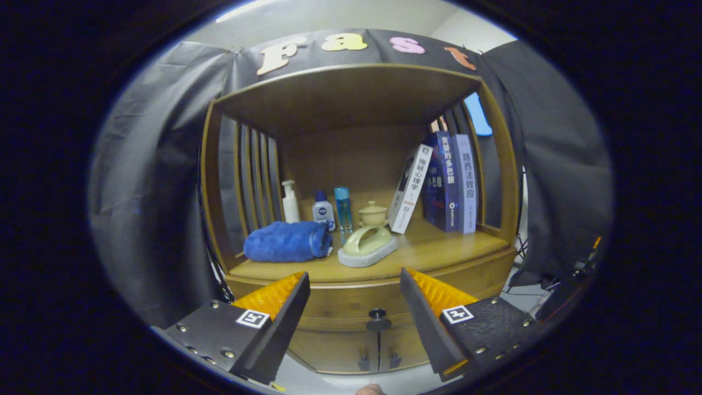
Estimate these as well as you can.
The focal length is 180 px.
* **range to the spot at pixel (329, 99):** 33 centimeters
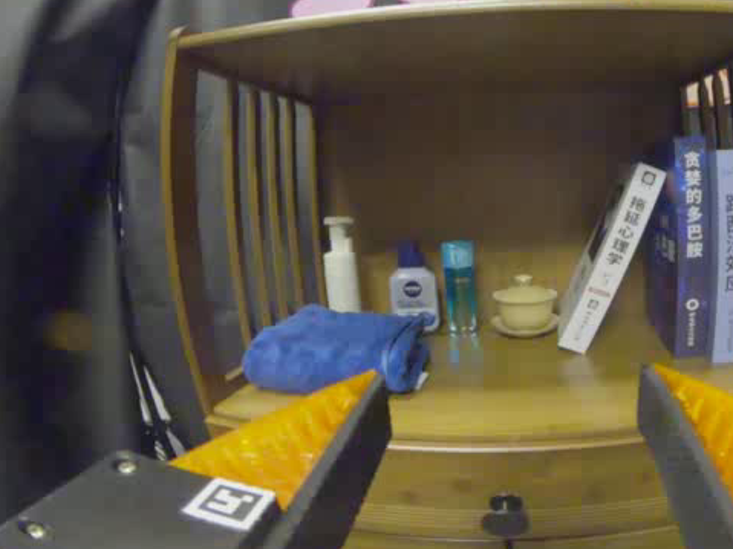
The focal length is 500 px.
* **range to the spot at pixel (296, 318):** 57 centimeters
